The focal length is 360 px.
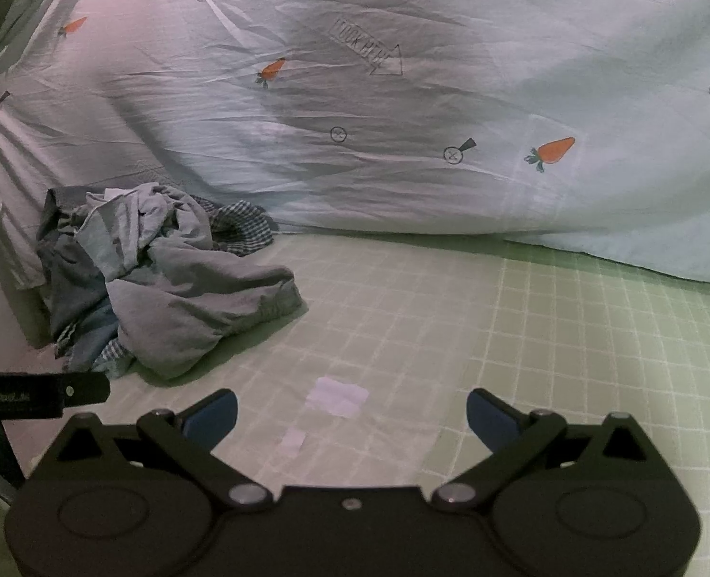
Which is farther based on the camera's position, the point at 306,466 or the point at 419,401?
the point at 419,401

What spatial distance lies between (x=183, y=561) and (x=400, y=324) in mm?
398

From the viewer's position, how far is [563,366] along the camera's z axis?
33.4 centimetres

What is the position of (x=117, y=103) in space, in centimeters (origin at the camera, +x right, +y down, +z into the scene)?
(-46.5, -37.0, 51.2)

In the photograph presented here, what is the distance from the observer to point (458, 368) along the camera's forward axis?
352 mm

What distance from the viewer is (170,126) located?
571 mm

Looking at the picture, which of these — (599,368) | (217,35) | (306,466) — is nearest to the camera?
(306,466)

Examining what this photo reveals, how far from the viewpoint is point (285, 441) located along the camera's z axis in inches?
11.97

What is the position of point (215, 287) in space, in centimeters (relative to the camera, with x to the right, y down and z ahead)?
(-16.6, -0.2, 40.2)

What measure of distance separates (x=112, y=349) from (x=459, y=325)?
446mm

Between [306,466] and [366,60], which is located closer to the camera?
[306,466]

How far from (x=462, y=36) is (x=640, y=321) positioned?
43.8 centimetres

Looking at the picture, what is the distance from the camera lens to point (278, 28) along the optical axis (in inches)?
17.62

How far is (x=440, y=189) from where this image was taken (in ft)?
1.63

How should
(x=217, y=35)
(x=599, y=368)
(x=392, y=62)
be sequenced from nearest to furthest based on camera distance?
(x=599, y=368) < (x=392, y=62) < (x=217, y=35)

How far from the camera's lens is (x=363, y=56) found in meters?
0.42

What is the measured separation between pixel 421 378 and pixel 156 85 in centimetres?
68.6

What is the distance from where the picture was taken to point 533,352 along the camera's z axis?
35.6 centimetres

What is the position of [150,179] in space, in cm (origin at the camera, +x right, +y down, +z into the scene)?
(-41.2, -22.5, 61.1)

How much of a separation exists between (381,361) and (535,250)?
1.096 ft

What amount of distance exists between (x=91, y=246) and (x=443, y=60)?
0.51m

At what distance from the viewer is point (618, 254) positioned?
41.2 cm

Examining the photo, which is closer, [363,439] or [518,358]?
[363,439]
